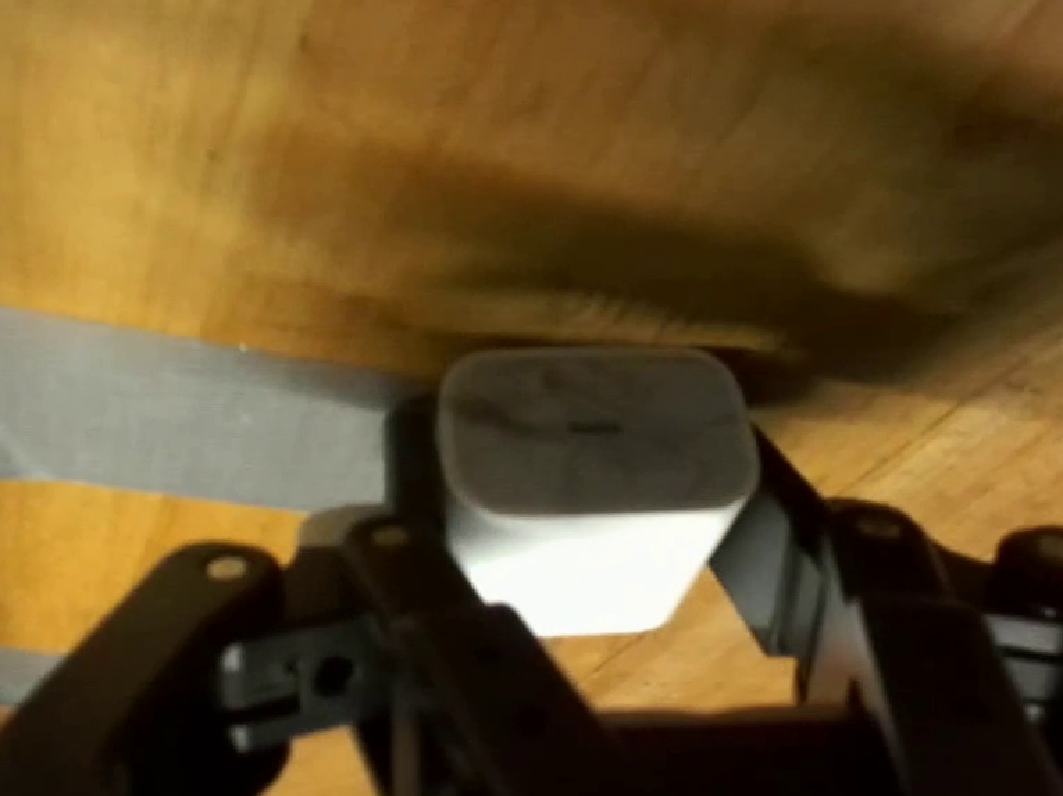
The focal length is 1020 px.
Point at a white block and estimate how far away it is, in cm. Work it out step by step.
Position in the image: (598, 448)
Opposite edges: (446, 495), (754, 485)
Span in the image = sqrt((754 - 446)^2 + (495 - 485)^2) = 308 px
Actual span ≈ 4.3 cm
Depth = focal length * actual span / span in the image = 1020 * 4.3 / 308 = 14.2 cm
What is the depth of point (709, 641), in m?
0.25
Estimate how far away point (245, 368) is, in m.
0.16
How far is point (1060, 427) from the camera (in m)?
0.18
